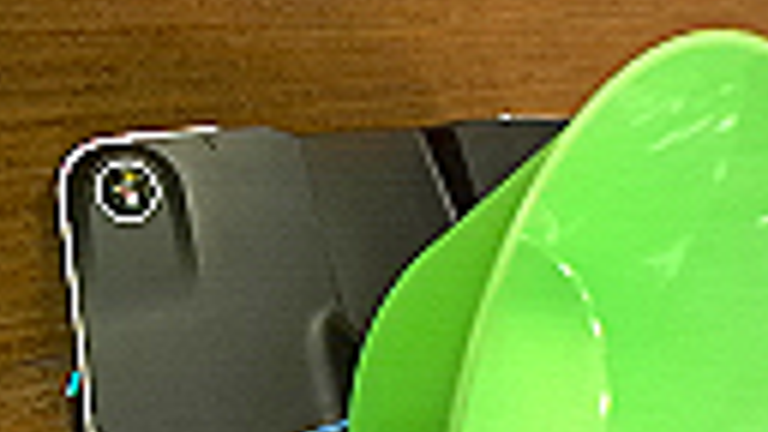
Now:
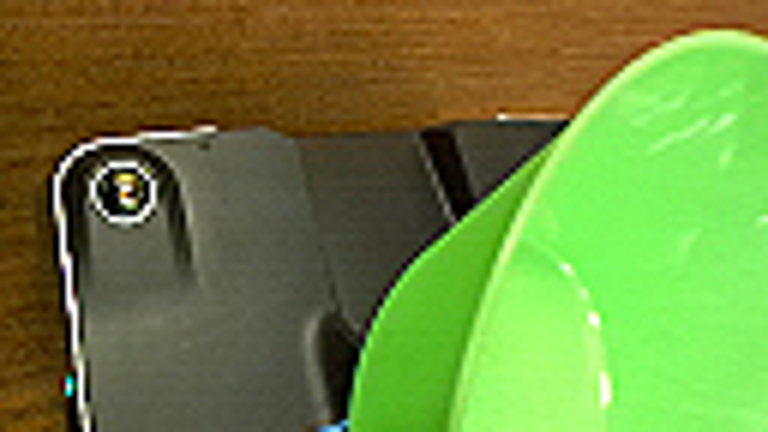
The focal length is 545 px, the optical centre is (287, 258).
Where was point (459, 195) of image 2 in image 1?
[460, 194]
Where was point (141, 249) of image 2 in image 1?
[144, 247]
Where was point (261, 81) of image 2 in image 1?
[263, 77]
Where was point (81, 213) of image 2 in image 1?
[83, 209]
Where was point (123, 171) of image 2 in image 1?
[127, 170]
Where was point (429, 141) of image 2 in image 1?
[430, 137]
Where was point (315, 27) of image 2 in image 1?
[317, 23]
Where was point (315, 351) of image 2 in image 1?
[319, 348]
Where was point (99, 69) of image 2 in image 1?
[100, 64]
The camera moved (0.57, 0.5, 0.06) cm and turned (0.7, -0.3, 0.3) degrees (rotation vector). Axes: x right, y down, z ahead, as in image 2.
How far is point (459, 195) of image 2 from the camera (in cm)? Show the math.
Match in image 1: (460, 194)
Lens distortion: small
Corrected for the turn = (460, 194) rotated by (-0.7, 0.3, -0.3) degrees = (463, 200)
Parallax in y = 200 - 195 = 5 px, too small to triangulate
Depth by eye ≈ 59.8 cm
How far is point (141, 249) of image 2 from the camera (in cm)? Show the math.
Match in image 1: (144, 247)
Lens distortion: small
Corrected for the turn = (144, 247) rotated by (-0.7, 0.3, -0.3) degrees = (147, 254)
Parallax in x = 147 - 141 = 6 px, too small to triangulate
Depth by eye ≈ 46.0 cm
